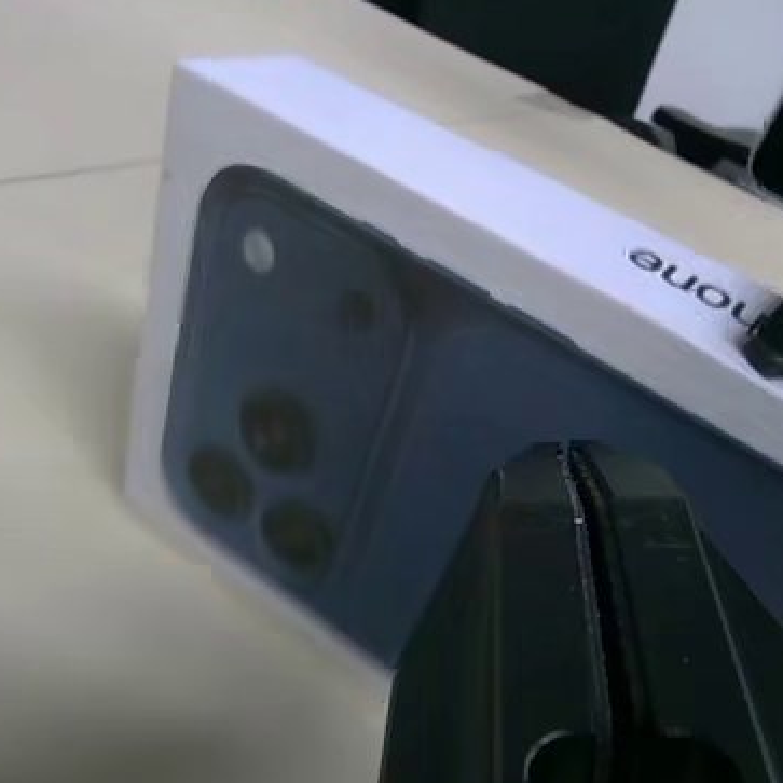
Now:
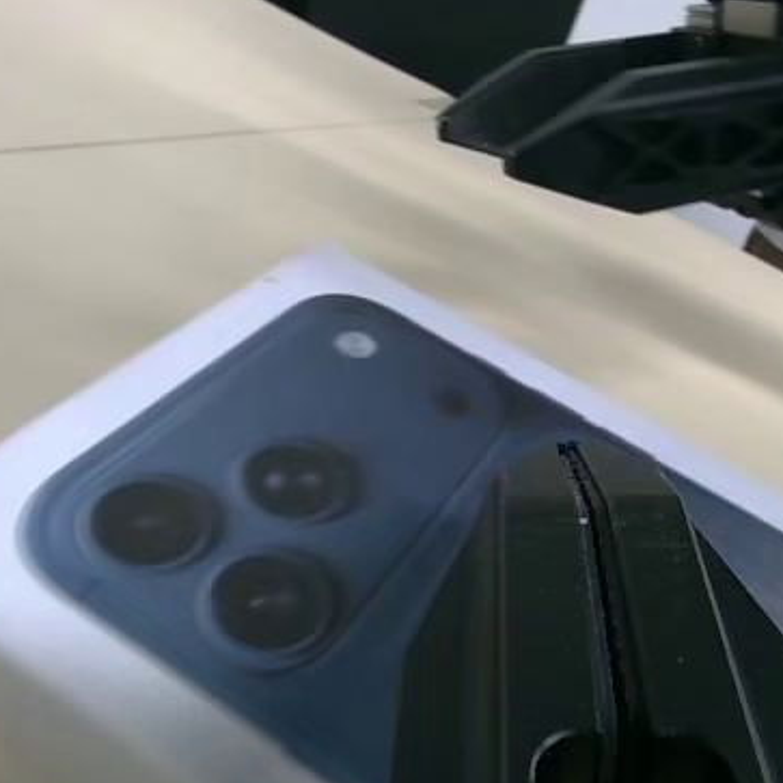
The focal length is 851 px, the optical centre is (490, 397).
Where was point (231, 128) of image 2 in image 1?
hidden
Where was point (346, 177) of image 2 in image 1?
hidden
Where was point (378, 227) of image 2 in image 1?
hidden
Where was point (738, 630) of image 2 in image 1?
on the gripper
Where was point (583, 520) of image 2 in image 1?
on the gripper
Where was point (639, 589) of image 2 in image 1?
on the gripper
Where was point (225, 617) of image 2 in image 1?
on the gripper
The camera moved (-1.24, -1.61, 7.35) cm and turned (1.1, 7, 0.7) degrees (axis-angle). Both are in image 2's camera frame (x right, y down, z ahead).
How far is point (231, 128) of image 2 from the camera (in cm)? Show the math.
Same point in image 1: hidden, so can't triangulate
Depth by eye ≈ 32.8 cm
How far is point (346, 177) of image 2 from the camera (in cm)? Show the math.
Same point in image 1: hidden, so can't triangulate
Depth by eye ≈ 33.2 cm
